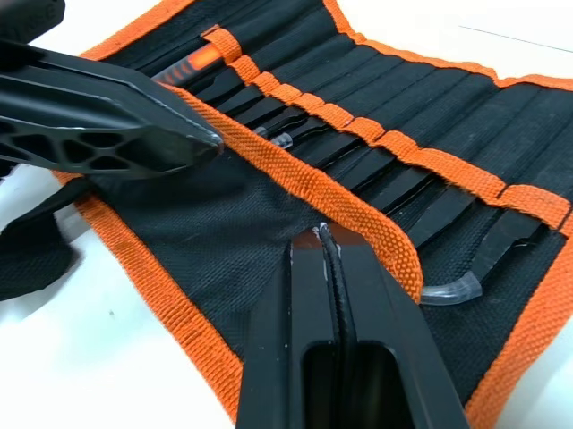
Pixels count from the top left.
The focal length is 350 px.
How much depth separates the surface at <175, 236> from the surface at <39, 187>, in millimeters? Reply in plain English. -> Depth difference is 28 millimetres.
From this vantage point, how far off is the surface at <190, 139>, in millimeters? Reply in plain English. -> Approximately 102 millimetres.
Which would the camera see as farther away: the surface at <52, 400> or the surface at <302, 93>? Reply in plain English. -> Looks like the surface at <302, 93>.
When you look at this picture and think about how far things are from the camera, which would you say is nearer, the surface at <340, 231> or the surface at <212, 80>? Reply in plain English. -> The surface at <340, 231> is nearer.
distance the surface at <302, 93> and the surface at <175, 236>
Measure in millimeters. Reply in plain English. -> They're about 83 millimetres apart.
